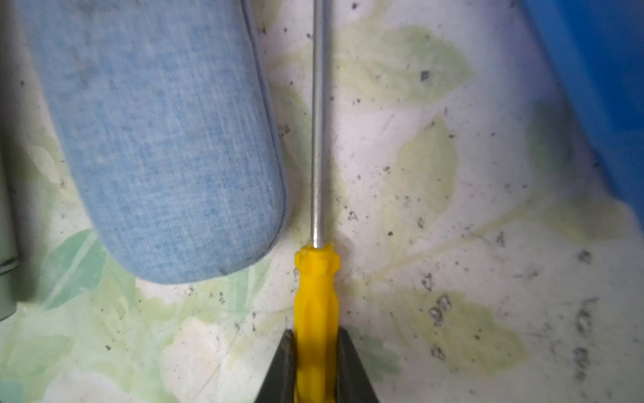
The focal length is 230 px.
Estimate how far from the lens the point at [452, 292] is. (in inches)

3.5 inches

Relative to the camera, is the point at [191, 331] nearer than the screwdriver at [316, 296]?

no

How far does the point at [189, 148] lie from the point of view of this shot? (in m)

0.062 metres

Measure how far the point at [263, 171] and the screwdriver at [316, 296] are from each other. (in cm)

4.6 centimetres

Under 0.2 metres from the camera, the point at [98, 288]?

yes

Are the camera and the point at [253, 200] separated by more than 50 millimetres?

yes

